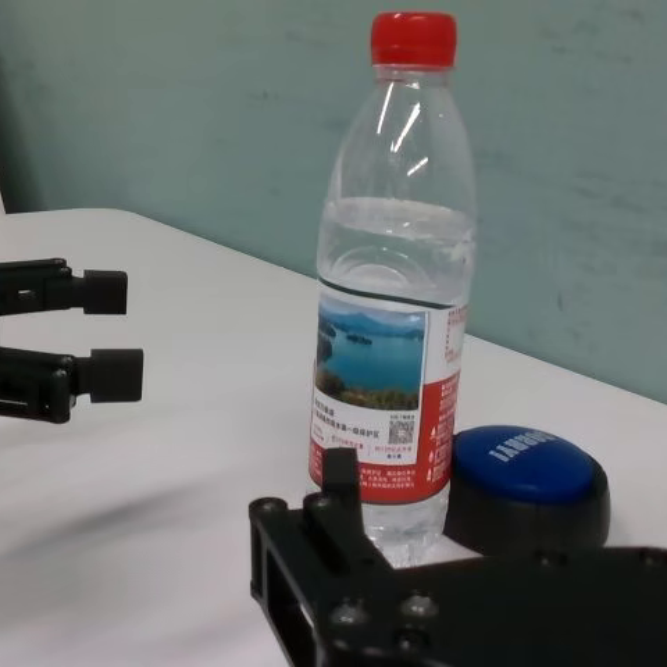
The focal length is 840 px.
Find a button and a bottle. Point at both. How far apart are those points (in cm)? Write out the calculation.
Button: at (527, 478), depth ≈ 37.7 cm
Bottle: at (389, 292), depth ≈ 31.6 cm
Gap in the image plane ≈ 10.4 cm
Depth gap = 37.7 - 31.6 = 6.1 cm
Straight-line distance = √(gap in the image plane² + depth gap²) = √(10.4² + 6.1²) = 12.1 cm
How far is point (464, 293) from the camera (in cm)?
33.3
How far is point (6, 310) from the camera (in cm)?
35.2
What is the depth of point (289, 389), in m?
0.553
